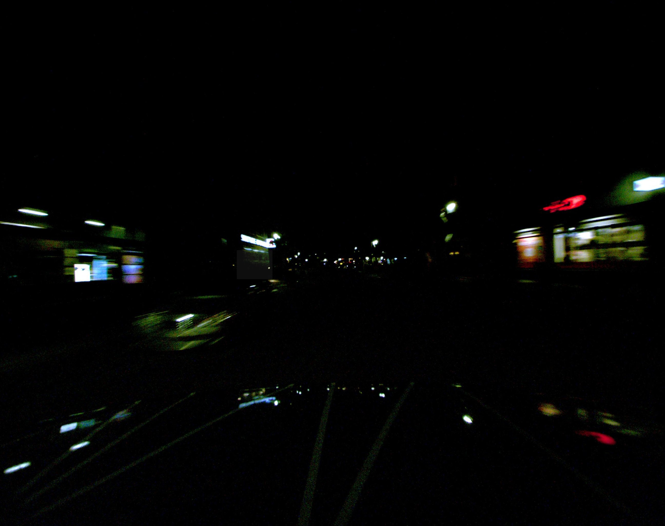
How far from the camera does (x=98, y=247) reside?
7308mm

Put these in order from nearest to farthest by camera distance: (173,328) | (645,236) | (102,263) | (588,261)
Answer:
(173,328) < (102,263) < (645,236) < (588,261)

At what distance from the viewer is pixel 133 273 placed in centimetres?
882

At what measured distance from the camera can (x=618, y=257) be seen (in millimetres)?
10760

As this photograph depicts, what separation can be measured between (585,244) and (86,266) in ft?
72.1

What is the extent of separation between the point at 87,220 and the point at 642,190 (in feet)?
62.5

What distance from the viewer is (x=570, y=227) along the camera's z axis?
274 inches

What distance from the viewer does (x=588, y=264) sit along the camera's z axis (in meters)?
11.4

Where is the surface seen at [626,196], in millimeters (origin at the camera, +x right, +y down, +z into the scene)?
(12208, -2865, 9743)

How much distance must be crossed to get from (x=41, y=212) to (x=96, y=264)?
2008 mm

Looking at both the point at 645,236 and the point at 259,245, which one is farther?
the point at 259,245

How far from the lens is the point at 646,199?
9168 millimetres

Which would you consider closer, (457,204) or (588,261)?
(588,261)

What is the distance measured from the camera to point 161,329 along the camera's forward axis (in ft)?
13.1

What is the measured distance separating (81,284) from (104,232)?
2044 mm

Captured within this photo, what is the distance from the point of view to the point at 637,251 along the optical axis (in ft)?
33.3

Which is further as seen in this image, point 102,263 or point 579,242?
point 579,242

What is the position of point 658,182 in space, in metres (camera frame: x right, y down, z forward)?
(12.26, -3.13, 8.83)

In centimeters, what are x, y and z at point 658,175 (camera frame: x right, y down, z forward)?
(1227, -340, 882)

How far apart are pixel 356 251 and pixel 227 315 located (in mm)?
39465

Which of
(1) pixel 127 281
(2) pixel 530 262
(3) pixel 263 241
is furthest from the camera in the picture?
(3) pixel 263 241

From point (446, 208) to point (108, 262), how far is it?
21.6 metres

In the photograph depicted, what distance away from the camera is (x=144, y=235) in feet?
29.9
